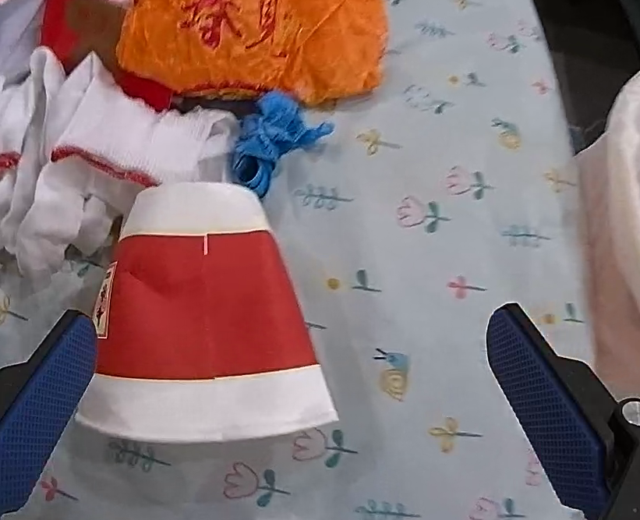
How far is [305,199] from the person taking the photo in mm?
212

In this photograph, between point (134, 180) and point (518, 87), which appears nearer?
point (134, 180)

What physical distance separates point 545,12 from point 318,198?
1008 millimetres

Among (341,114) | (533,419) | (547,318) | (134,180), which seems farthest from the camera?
(341,114)

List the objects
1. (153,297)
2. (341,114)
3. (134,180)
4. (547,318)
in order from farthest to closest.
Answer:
(341,114), (547,318), (134,180), (153,297)

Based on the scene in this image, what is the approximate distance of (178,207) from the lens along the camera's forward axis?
15.8 cm

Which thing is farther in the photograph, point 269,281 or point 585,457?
point 269,281

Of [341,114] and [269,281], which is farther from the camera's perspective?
[341,114]

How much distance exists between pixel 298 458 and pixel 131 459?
6.4 centimetres

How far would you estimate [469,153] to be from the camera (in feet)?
0.743

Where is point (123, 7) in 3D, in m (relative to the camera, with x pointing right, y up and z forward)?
(-0.090, 0.113, 0.185)

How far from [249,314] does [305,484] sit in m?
0.072

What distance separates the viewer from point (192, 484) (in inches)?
6.53

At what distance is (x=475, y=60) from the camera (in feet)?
0.821

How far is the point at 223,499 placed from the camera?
0.165 meters

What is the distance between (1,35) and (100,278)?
148mm

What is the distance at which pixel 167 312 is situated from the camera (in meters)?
0.150

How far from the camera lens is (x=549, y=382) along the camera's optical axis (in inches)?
3.43

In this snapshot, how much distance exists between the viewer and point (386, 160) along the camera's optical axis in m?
0.223

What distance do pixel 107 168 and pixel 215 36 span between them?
7.4cm

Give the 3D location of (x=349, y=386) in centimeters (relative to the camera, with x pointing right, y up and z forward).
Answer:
(1.2, -5.0, 18.5)

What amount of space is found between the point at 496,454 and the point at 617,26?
117.0 centimetres

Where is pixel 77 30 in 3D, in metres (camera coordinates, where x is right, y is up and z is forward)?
(-0.119, 0.109, 0.195)
